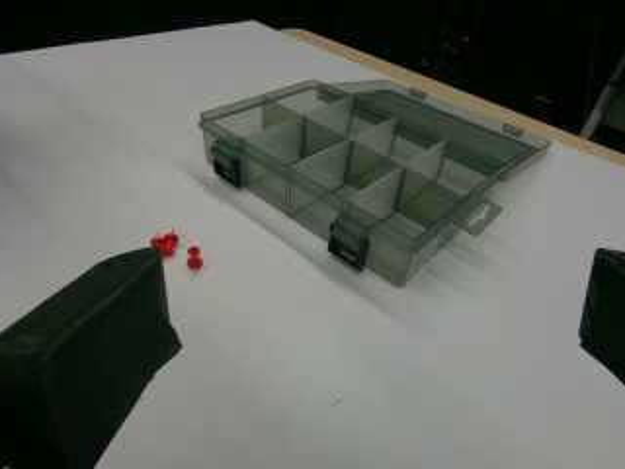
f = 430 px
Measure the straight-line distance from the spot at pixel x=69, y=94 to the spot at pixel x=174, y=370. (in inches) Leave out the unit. 13.4
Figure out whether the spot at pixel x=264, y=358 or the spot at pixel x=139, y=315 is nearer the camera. spot at pixel x=139, y=315
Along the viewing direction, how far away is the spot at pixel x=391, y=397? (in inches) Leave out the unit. 8.0
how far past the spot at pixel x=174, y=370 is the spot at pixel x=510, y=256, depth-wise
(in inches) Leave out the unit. 3.2
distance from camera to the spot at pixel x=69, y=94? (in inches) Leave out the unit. 16.6
